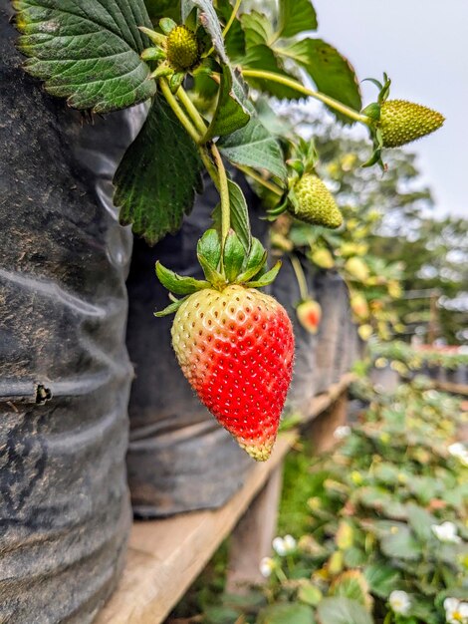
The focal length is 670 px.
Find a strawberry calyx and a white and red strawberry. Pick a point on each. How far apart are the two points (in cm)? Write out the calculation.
Strawberry calyx: at (219, 268), depth ≈ 16.3 cm
White and red strawberry: at (234, 340), depth ≈ 15.9 cm
Difference across the image ≈ 1.8 cm
Depth difference = 16.3 − 15.9 = 0.4 cm
Total distance = √(difference across the image² + depth difference²) = √(1.8² + 0.4²) = 1.8 cm
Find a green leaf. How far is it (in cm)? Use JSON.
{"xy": [157, 175], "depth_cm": 17.6}
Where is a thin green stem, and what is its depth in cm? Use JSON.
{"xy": [309, 93], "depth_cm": 19.2}
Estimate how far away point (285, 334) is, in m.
0.167
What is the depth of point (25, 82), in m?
0.156
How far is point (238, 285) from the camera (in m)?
0.162
